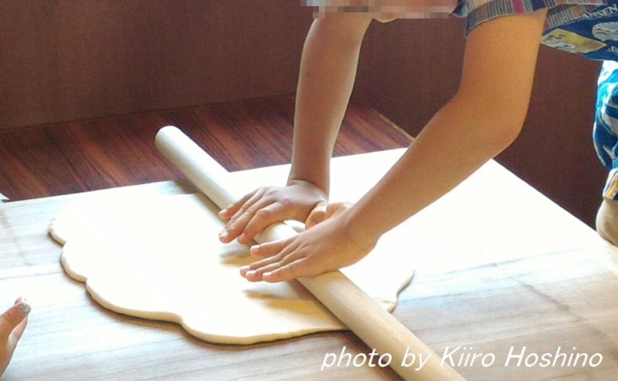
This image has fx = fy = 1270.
checking depth order, the flattened dough or pixel (133, 174) nearer the camera?
flattened dough

Need depth of pixel (315, 287) from the camera. In m, please. Number only.
1.29

What's the as-the-crow-flies distance from pixel (133, 174) to the flattened dough at (201, 271)? In m, please. Number only.
0.36

Please determine whether pixel (252, 136) is closer to the camera than pixel (114, 268). Write 1 for yes and 0 for no.
0

what's the real distance pixel (315, 287) to pixel (114, 268)
In m, please. Number only.
0.22

